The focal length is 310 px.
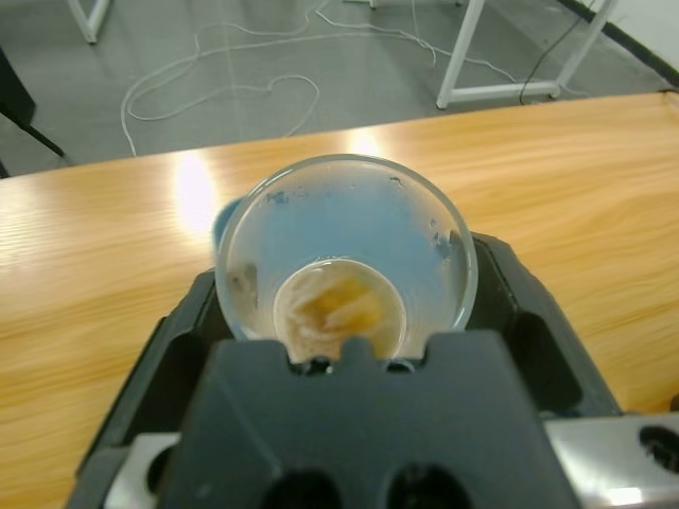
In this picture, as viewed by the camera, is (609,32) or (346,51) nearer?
(346,51)

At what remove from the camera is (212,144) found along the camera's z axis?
1.39 metres

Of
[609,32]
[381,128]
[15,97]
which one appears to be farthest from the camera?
[609,32]

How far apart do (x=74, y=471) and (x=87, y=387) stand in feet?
0.15

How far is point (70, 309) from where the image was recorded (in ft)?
0.72

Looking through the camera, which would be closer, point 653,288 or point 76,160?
point 653,288

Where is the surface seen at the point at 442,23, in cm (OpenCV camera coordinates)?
(64.9, -169.1, 210.4)

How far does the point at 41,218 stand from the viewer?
0.834 ft

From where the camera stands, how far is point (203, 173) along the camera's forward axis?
11.42 inches

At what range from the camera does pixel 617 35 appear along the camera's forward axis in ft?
6.88

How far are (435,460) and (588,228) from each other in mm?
327

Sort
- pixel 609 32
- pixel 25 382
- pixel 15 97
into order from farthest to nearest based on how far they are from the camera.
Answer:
pixel 609 32 → pixel 15 97 → pixel 25 382

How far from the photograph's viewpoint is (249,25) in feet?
6.42

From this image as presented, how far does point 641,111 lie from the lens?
1.280 feet

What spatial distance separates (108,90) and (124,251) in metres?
1.89

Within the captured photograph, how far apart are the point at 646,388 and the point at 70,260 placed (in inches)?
16.78

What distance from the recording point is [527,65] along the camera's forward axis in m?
1.88

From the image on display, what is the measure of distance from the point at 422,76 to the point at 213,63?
45.42 inches

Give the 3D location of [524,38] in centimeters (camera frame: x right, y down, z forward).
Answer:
(118.1, -156.6, 205.7)

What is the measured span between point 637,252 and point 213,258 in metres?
0.36

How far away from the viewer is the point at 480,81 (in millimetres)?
1756

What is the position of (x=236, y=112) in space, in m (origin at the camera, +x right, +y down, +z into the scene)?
(-0.529, -0.776, 1.508)
